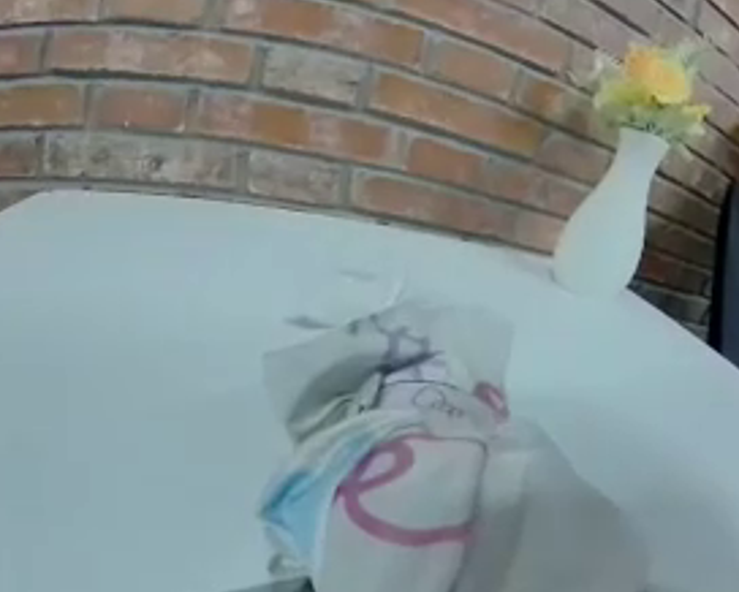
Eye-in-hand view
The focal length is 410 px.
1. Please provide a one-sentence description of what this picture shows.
The picture shows a white table against a brick wall, with a crumpled, pale, cloth-like item bearing pink and dark markings in the foreground and a white vase of yellow and orange flowers towards the right.
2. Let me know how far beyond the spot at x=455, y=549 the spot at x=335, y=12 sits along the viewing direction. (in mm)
361
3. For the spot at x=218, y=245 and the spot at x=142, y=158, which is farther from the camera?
spot at x=142, y=158
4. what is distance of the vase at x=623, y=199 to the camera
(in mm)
419
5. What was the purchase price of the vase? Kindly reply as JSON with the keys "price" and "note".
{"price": null, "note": "The price of the vase cannot be determined from the photo."}
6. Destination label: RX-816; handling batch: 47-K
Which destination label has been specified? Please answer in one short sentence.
The specified destination label is RX-816.
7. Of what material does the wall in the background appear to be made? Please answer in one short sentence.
The wall appears to be made of brick.
